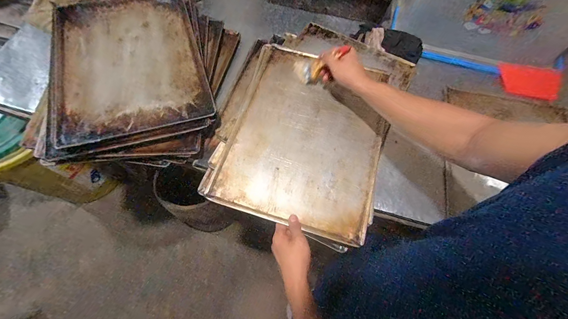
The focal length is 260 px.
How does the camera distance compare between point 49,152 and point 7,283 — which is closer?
point 49,152

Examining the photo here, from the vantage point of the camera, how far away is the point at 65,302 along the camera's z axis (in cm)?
117.4

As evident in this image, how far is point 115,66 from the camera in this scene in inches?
24.71

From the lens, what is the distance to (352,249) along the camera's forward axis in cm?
49.9

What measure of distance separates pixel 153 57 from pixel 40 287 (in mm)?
1285

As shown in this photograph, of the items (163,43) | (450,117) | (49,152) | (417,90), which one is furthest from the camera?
(417,90)

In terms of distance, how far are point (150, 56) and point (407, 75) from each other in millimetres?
659

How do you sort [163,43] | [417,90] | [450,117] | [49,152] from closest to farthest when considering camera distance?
[450,117]
[49,152]
[163,43]
[417,90]

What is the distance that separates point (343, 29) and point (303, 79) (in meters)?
0.32

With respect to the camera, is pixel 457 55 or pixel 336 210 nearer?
pixel 336 210

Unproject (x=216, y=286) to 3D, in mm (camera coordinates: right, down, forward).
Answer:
(-335, 633, 1282)

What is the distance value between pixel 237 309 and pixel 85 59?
119.5 centimetres

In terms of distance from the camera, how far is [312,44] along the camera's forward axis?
0.71 meters

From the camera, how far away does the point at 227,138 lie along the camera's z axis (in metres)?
0.58

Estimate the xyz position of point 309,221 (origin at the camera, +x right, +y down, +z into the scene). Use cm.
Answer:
(5.0, 12.3, 51.3)

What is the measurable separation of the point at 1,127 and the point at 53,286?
2.502ft

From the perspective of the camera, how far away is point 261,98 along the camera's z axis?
0.62 meters

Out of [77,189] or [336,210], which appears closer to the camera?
[336,210]

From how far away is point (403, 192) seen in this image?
0.60 metres

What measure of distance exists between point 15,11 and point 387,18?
3.986 feet

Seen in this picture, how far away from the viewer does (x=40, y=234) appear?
129.3 centimetres

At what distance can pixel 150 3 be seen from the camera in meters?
0.72

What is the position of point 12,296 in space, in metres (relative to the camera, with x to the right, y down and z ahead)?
(-1.197, 0.606, 1.133)
